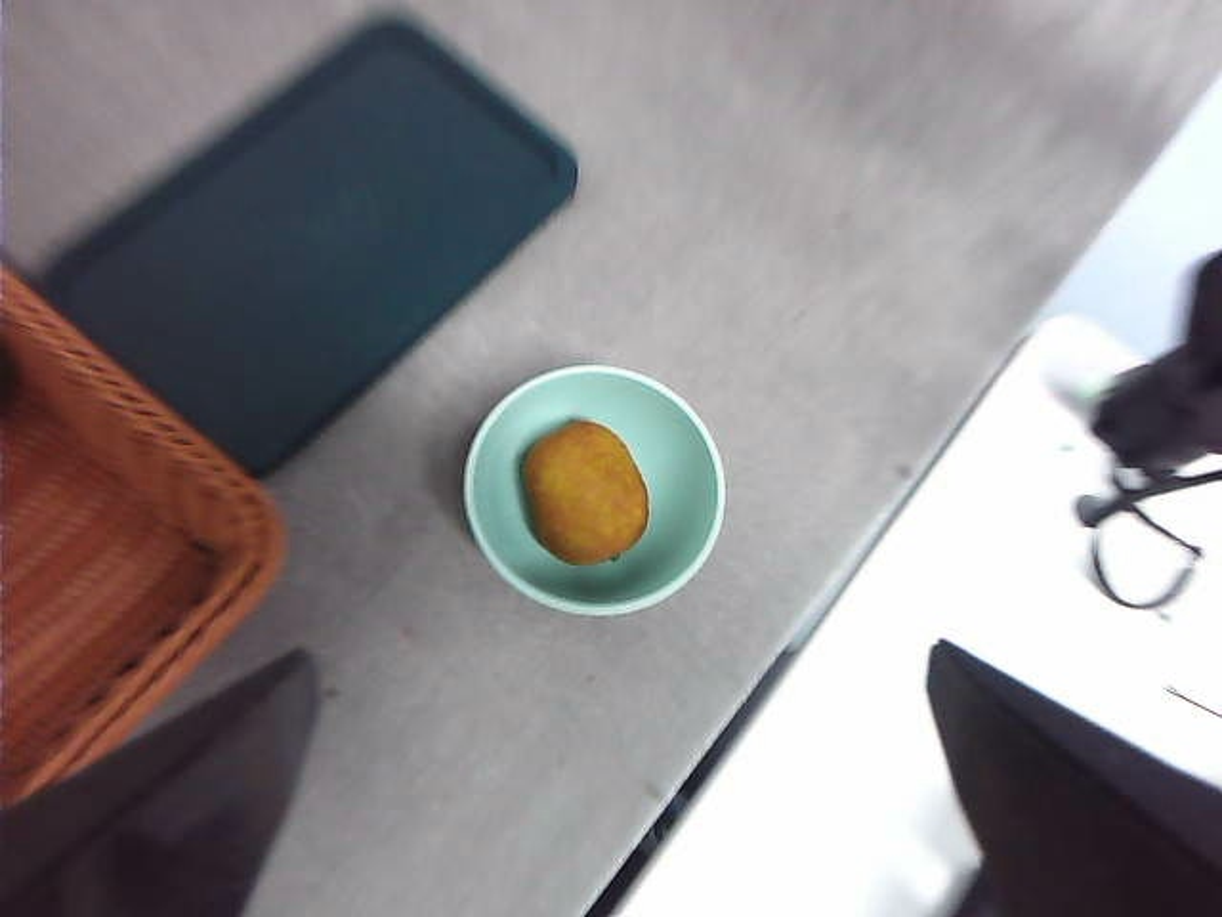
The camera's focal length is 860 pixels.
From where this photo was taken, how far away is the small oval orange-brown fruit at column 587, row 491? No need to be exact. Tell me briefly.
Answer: Estimated at 16 inches.
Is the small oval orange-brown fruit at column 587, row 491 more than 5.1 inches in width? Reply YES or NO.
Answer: NO
